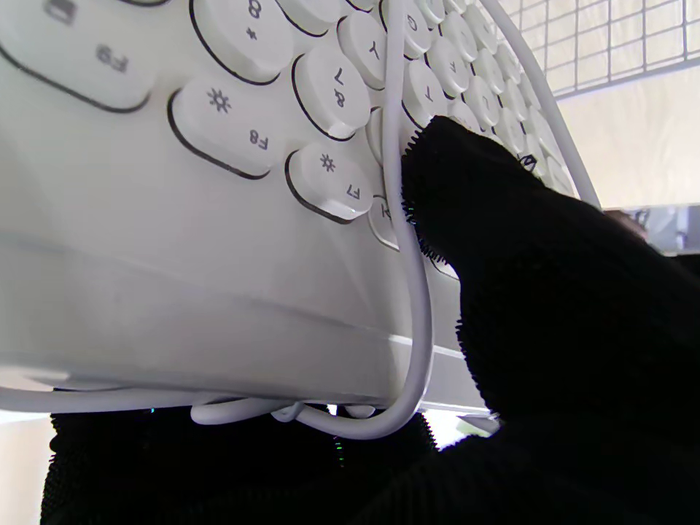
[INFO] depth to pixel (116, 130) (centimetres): 6.4
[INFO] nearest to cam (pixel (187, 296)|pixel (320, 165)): pixel (187, 296)
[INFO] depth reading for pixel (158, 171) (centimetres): 6.8
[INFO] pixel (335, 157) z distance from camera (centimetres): 9.5
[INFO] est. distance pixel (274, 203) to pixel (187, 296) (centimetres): 2.8
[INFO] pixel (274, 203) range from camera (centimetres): 8.4
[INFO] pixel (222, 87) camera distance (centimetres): 7.9
